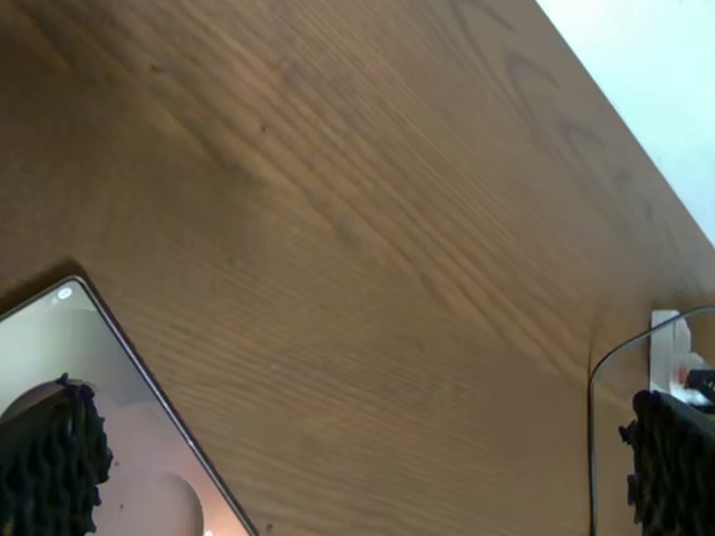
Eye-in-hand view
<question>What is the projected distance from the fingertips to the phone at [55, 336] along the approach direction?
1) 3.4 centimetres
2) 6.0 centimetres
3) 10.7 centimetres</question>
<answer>3)</answer>
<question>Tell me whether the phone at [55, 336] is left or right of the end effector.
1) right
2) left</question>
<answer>2)</answer>
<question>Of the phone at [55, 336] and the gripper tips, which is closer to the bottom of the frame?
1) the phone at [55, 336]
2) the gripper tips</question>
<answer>2)</answer>
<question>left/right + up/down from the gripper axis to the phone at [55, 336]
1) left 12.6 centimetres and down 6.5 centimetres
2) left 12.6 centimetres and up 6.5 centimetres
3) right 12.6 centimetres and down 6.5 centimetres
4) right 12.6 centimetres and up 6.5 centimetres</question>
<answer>1)</answer>
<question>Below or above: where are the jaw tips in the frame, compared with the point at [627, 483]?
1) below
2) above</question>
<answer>2)</answer>
